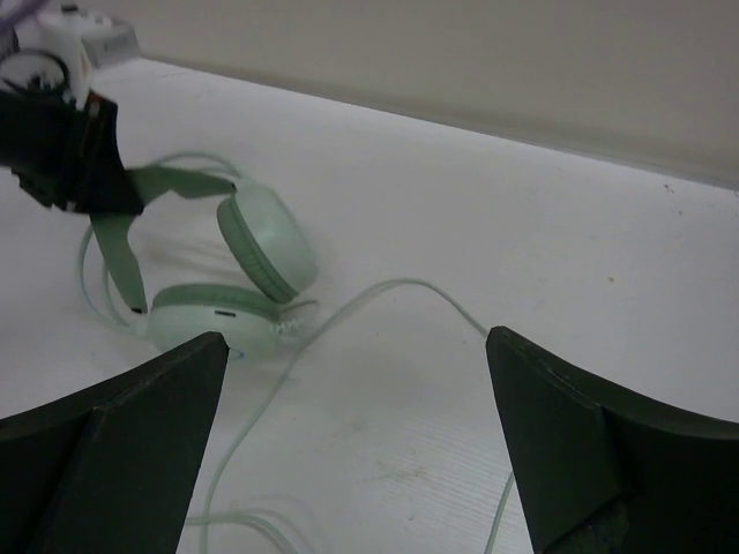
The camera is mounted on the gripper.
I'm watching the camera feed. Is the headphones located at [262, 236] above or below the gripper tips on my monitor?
above
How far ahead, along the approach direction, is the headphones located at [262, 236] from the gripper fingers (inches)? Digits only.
6.7
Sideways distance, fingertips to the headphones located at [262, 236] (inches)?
left by 3.1
